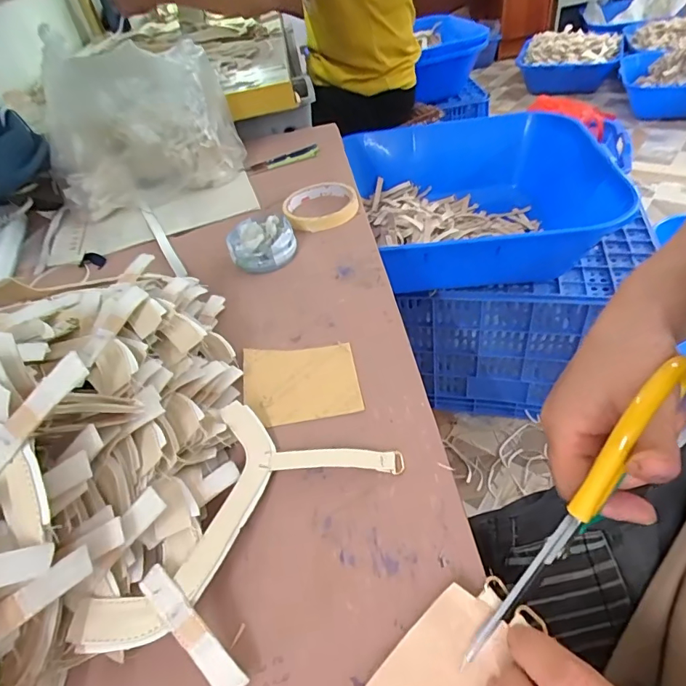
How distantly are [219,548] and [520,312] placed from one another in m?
0.80

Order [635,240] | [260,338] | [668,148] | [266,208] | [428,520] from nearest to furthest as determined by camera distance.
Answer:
[428,520], [260,338], [266,208], [635,240], [668,148]

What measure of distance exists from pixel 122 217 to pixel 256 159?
0.21 metres

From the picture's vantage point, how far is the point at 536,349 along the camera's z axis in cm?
98.0

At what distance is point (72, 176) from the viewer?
597 millimetres

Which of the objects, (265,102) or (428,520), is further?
(265,102)

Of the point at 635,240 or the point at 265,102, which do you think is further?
the point at 635,240

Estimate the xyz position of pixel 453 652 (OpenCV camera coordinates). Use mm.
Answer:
(53, 147, 219)

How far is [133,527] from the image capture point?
0.24m

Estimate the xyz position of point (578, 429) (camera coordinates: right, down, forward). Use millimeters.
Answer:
(132, 49, 260)

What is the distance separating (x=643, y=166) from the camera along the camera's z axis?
1890mm

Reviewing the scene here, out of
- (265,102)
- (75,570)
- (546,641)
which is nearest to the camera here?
(546,641)

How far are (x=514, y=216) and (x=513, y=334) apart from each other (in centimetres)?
29.6

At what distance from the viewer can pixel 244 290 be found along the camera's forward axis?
1.569 feet

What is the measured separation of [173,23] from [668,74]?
2170mm

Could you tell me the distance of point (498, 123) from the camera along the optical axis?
107.8cm

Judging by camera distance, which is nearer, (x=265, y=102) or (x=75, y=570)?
(x=75, y=570)

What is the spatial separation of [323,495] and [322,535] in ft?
0.08

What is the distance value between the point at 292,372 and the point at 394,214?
29.90 inches

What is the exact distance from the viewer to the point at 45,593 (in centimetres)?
20.2

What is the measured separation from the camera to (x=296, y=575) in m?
0.26

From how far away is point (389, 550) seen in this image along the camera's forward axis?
265mm

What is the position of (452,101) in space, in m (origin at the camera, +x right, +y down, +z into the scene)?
(0.384, -0.848, 1.621)
